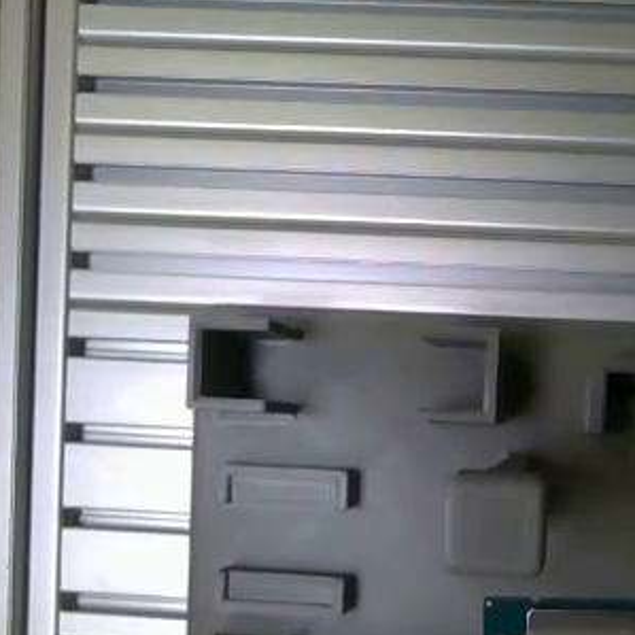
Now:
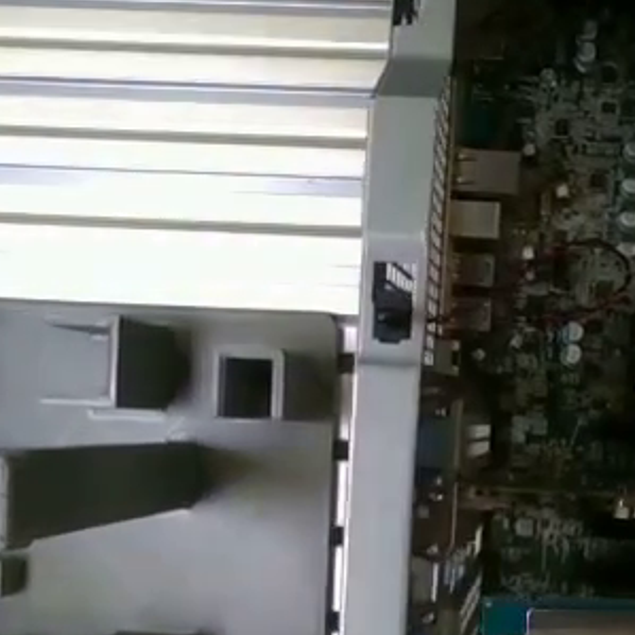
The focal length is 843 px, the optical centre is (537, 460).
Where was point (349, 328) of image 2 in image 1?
out of view
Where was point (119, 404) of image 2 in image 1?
[494, 419]
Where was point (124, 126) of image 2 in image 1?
[461, 133]
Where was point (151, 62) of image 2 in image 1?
[491, 68]
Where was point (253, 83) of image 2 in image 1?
[598, 91]
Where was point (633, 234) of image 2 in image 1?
out of view
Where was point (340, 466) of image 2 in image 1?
out of view
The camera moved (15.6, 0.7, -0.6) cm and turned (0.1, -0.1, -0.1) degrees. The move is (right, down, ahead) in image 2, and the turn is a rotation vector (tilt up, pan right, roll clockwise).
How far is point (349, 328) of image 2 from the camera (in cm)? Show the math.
In image 1: out of view, so can't triangulate
Depth by eye ≈ 38.1 cm
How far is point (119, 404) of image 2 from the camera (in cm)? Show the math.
In image 1: (494, 419)
Lens distortion: small
With the camera's turn undone = (494, 419) rotated by (-0.1, 0.1, 0.1) degrees = (496, 420)
Shift in x = 496 - 119 = 377 px
Pixels from centre = 496 - 537 = -41 px
Depth = (focal length × move right - pixels from centre × move ahead) / shift = (843 × 15.6 - (-41) × (-0.6)) / 377 = (13150.8 - 24.6) / 377 = 13126.2 / 377 = 34.8 cm
